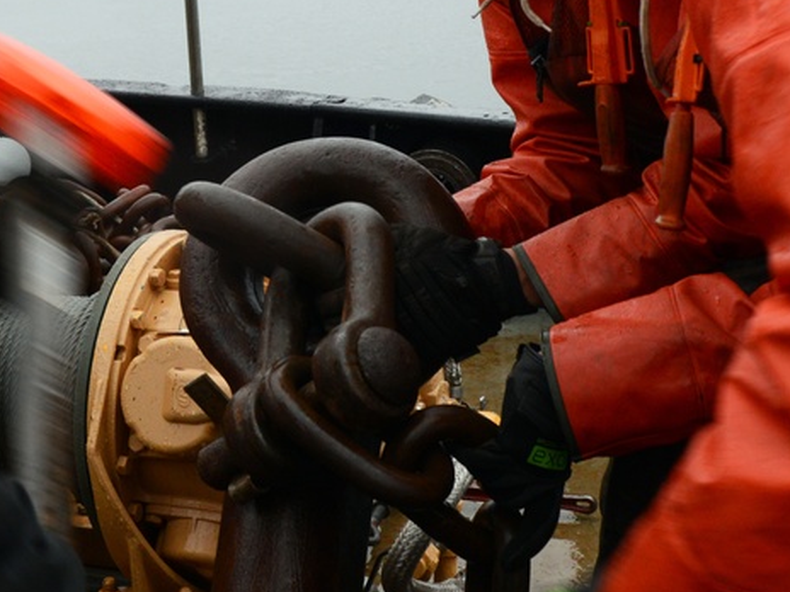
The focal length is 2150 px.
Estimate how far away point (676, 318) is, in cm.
193.5
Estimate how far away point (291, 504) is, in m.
1.92
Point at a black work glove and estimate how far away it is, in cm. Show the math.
Location: (525, 458)
Edge pixels: (521, 565), (528, 342)
Size in pixels = √((528 - 521)² + (565 - 342)²) = 223 px
Physical size ≈ 20.3 cm
Depth = focal length × physical size / size in pixels = 2150 × 20.3 / 223 = 195.7 cm
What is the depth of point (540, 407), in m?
1.95
